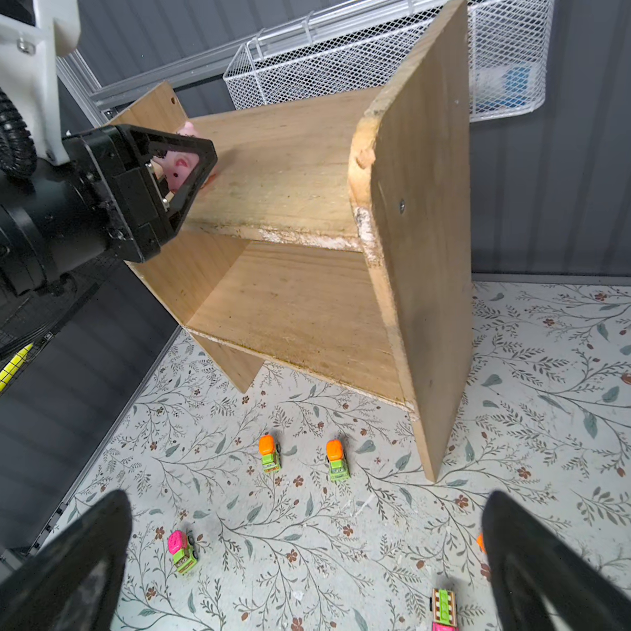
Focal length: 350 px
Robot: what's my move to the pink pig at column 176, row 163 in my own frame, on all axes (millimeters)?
left by 91 millimeters, up by 59 millimeters, forward by 212 millimeters

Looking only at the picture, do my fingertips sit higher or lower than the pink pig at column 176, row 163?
lower

